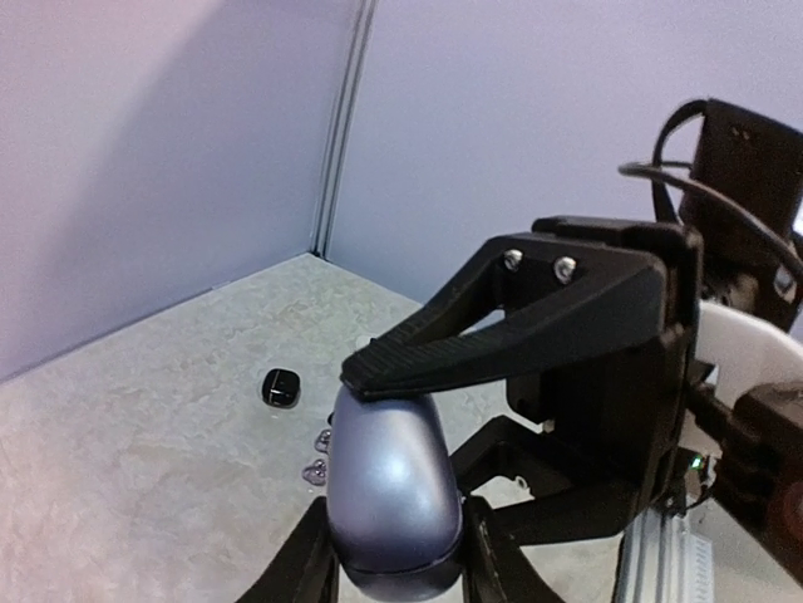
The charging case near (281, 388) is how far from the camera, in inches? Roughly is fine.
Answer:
about 19 in
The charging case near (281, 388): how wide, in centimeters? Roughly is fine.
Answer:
about 5 cm
